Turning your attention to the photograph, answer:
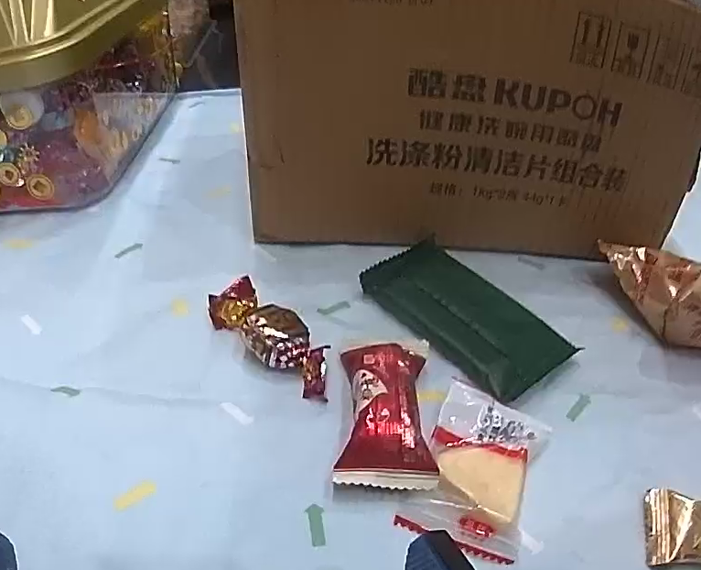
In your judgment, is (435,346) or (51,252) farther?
(51,252)

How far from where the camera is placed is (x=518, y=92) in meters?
0.229

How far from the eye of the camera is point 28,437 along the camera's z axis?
179mm

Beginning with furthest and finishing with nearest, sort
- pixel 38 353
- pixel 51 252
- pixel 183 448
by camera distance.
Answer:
pixel 51 252
pixel 38 353
pixel 183 448

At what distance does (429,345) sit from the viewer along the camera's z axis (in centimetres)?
23.4

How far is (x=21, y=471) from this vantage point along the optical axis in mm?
167

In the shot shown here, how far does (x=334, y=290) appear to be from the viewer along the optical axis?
255 millimetres

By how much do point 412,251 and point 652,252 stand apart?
4.91 inches

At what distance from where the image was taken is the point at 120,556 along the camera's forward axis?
0.150 metres

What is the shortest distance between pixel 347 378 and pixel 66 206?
0.199m

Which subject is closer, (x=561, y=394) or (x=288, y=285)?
(x=561, y=394)

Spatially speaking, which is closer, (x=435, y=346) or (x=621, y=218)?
(x=435, y=346)

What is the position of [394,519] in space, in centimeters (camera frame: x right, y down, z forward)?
(1.7, 7.4, 17.2)

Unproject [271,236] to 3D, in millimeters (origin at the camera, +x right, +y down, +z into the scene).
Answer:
(-38, -23, 272)

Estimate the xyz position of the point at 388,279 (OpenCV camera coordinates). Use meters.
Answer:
(0.017, -0.002, 0.250)

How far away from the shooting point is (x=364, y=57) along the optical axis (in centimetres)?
21.7

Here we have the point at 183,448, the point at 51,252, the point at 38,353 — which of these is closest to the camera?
the point at 183,448

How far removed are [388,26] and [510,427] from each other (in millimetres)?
157

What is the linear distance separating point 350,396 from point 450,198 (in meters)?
0.111

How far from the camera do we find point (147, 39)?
0.351 metres

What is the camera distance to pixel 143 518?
0.161 m

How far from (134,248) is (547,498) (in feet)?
0.728

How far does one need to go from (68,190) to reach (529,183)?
0.812 feet
